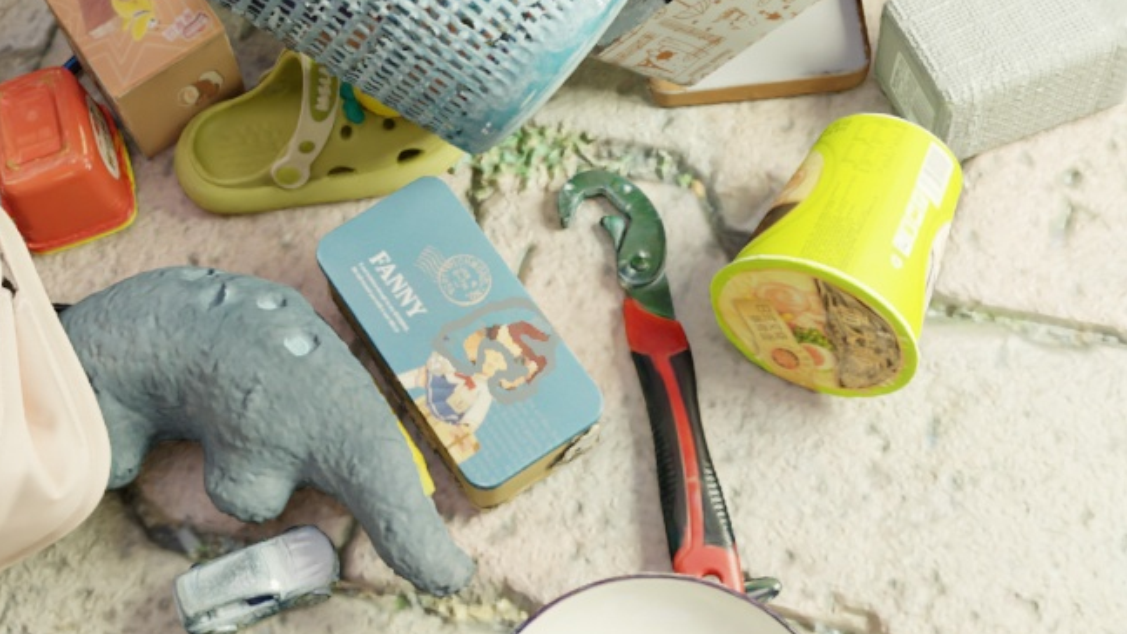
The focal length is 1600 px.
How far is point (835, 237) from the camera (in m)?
0.789
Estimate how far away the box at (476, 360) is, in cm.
86.5
